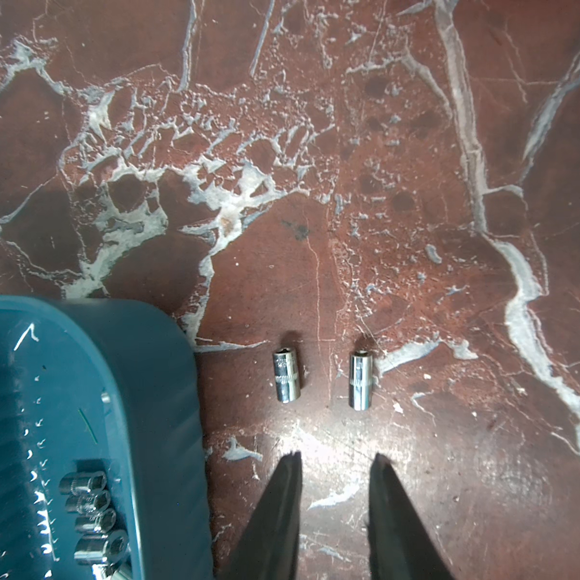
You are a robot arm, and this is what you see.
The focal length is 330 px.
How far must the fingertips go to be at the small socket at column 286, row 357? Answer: 8.1cm
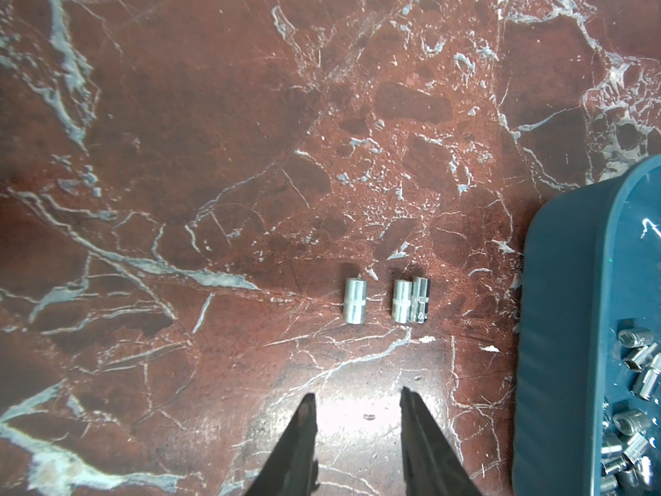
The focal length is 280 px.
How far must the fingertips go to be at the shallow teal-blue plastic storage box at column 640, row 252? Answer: 26.4cm
